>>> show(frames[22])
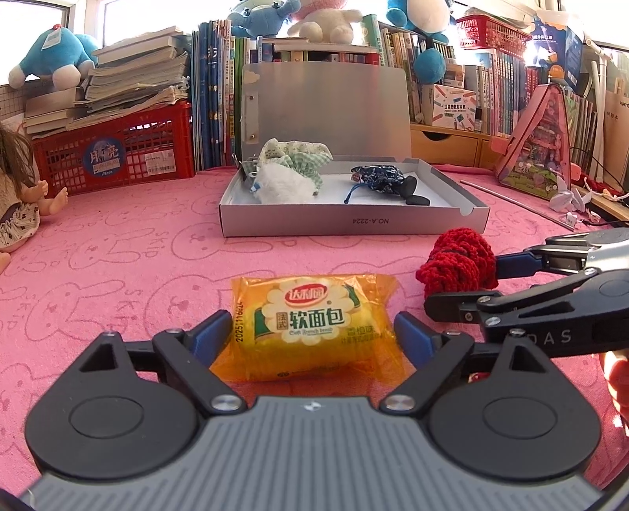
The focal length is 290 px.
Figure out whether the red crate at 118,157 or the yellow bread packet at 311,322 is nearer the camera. the yellow bread packet
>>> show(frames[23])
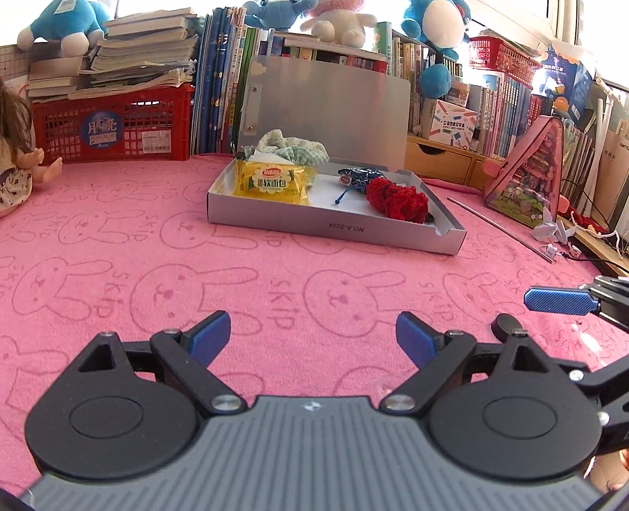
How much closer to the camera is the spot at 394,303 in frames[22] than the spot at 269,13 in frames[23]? 229 mm
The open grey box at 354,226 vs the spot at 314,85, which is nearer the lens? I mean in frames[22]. the open grey box at 354,226
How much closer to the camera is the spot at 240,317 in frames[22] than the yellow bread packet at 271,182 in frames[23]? 188 mm
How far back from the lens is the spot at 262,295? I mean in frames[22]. 136 mm
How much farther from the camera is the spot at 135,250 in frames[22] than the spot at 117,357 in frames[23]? 195 mm
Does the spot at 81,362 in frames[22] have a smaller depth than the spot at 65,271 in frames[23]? yes
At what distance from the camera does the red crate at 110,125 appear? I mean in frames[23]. 425 mm
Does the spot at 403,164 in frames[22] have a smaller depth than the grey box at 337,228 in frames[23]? no
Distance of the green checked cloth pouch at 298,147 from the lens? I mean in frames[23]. 423 mm
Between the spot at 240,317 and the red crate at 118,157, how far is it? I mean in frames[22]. 510 mm
